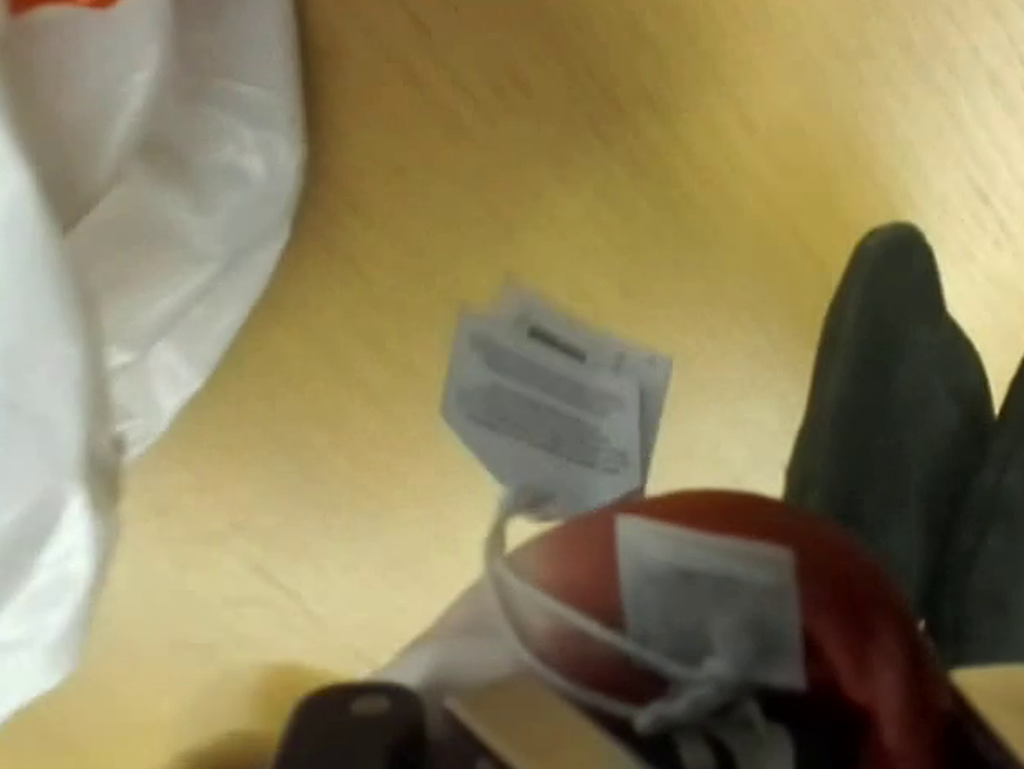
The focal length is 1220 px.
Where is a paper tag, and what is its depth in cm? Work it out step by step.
Pixel: (705, 582)
Opposite edges: (621, 584), (801, 621)
Apparent size = sqrt((801 - 621)^2 + (621 - 584)^2) = 184 px
True size ≈ 1.9 cm
Depth = focal length * true size / apparent size = 1220 * 1.9 / 184 = 12.6 cm
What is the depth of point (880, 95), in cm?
28.2
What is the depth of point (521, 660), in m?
0.130
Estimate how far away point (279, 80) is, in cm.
26.7
